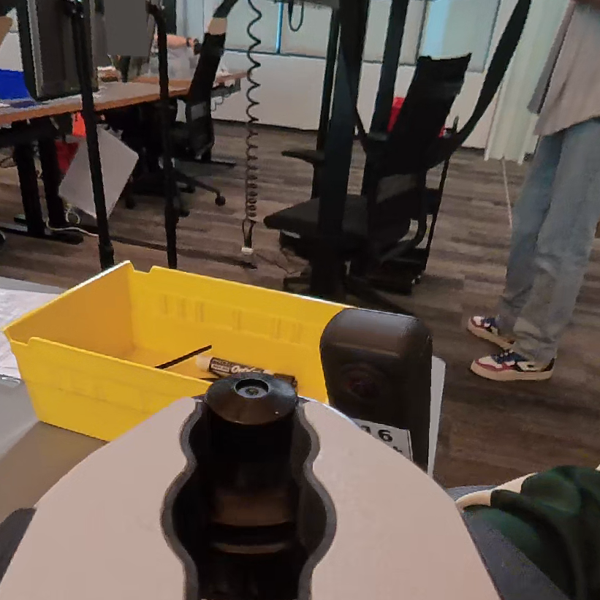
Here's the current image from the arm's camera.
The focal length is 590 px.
Input: Is the spot at x=108, y=487 nearer than 50 mm to the camera or not? Format: JSON
Output: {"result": false}
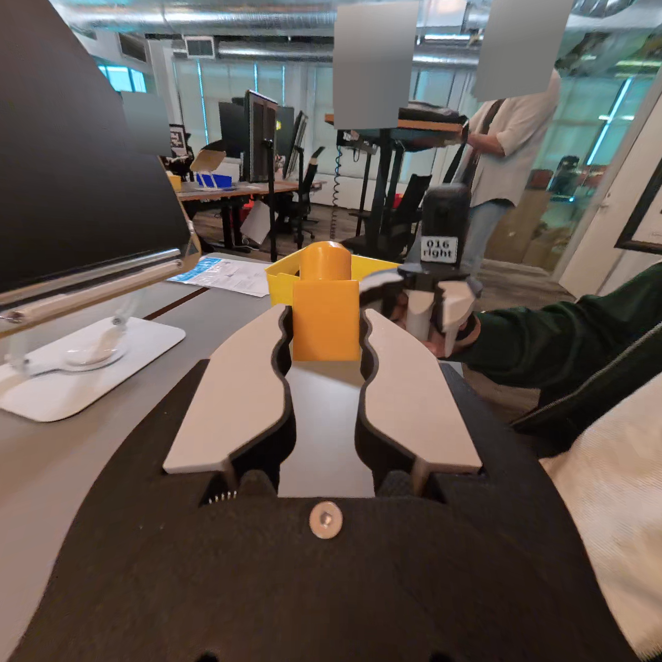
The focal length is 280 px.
Input: Is the spot at x=142, y=603 nearer than 20 mm to the camera or not? Format: JSON
Output: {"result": false}
